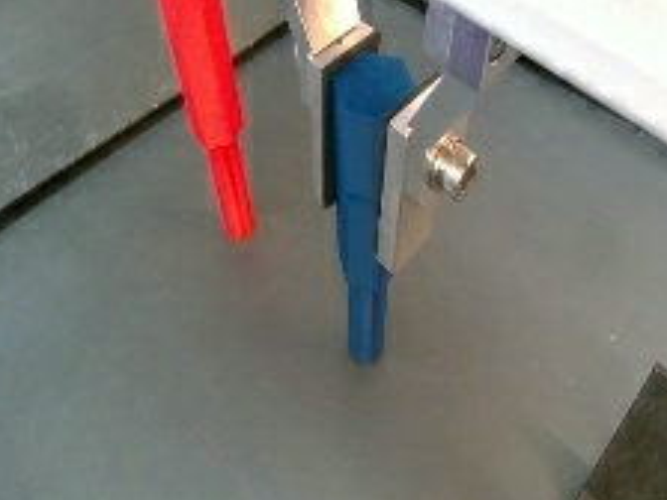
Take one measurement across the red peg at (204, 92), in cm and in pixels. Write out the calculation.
Physical size: about 2.0 cm
Opposite edges: (187, 97), (236, 85)
Size in pixels = sqrt((236 - 187)^2 + (97 - 85)^2) = 50 px
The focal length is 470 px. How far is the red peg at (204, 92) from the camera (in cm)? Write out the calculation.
Depth = focal length * physical size / size in pixels = 470 * 2.0 / 50 = 18.8 cm
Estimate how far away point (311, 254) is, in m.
0.232
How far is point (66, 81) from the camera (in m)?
0.261
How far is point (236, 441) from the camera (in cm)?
18.6
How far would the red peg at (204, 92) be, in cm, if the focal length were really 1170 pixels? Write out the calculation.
Depth = focal length * physical size / size in pixels = 1170 * 2.0 / 50 = 46.8 cm
